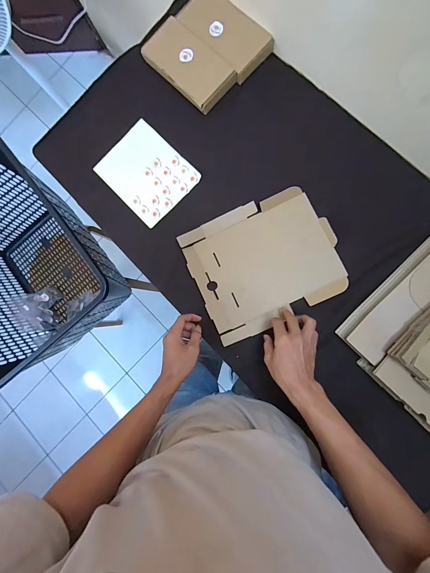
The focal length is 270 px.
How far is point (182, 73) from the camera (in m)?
0.587
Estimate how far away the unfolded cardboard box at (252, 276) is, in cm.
57.2
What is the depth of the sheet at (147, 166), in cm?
62.1
